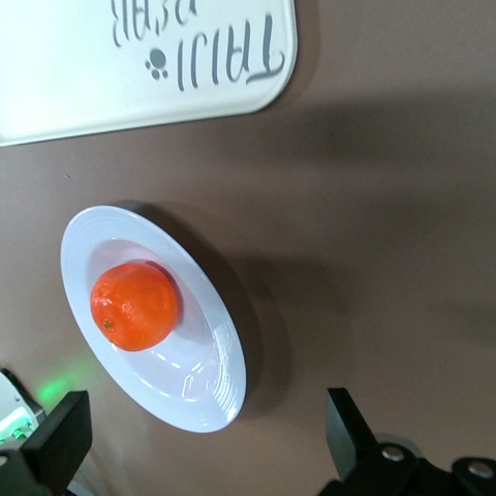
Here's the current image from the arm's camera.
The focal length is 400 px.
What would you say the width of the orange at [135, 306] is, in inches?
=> ~2.8 in.
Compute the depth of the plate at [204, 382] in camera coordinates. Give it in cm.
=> ~34.7 cm.
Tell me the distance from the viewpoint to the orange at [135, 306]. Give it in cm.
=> ~31.0 cm.
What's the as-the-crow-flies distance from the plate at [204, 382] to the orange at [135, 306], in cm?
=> ~9.5 cm.
